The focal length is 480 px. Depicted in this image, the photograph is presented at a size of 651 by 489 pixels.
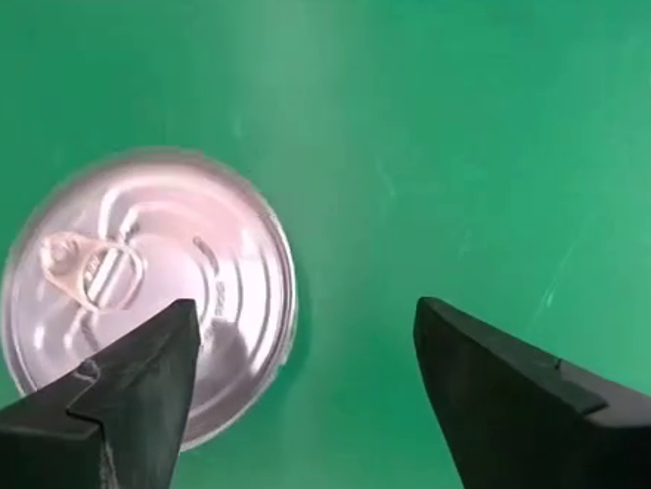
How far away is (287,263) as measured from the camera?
0.140 metres

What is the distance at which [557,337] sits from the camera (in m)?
0.162

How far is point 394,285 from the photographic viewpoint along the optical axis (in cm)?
16.6

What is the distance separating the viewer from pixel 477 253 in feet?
0.553

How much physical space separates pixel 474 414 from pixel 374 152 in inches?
4.40

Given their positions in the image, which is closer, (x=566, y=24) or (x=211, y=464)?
(x=211, y=464)

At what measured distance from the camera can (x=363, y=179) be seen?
0.575 feet

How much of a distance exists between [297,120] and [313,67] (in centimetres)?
2.3

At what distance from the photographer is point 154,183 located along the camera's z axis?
5.71 inches

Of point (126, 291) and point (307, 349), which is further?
point (307, 349)

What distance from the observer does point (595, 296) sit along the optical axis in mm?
165

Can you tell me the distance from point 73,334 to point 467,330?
109 mm

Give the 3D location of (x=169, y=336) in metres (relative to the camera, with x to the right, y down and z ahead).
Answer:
(-0.027, 0.016, 0.081)

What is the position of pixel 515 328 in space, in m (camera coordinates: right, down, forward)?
(0.061, 0.027, 0.163)

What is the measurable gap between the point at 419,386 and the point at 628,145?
0.110 m

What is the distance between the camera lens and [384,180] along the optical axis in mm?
175

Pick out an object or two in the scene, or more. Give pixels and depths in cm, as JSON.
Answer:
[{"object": "silver pull-tab tin", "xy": [149, 293], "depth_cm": 13.8}]

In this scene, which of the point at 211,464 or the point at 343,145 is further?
the point at 343,145
